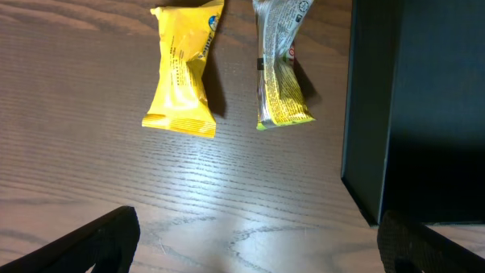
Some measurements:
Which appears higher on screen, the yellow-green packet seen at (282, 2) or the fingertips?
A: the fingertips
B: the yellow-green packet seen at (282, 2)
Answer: B
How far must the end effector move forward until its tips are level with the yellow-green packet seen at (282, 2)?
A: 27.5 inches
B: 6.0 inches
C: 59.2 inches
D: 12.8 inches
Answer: B
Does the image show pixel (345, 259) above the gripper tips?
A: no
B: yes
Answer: A
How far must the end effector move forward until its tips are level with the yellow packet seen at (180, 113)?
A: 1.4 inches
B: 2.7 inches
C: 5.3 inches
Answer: C
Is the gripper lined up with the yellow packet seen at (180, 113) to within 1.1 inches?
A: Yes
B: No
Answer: B
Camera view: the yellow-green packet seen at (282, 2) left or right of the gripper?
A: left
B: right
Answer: B
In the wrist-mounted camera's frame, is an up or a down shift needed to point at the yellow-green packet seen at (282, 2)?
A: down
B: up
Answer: B
